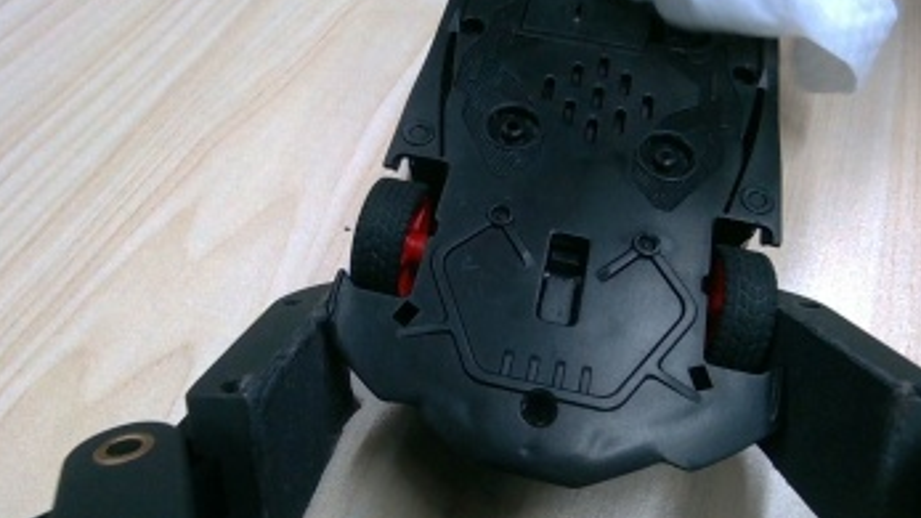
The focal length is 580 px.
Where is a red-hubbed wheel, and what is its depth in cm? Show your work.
Location: (394, 235)
Edges: (381, 289), (402, 183)
Apparent size = sqrt((402 - 381)**2 + (289 - 183)**2) = 108 px
Actual size ~ 1.6 cm
Depth = focal length * actual size / apparent size = 580 * 1.6 / 108 = 8.6 cm
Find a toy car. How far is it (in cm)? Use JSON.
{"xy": [566, 229], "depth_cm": 8.2}
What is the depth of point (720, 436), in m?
0.07
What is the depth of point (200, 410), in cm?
6.3
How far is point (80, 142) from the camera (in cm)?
15.1
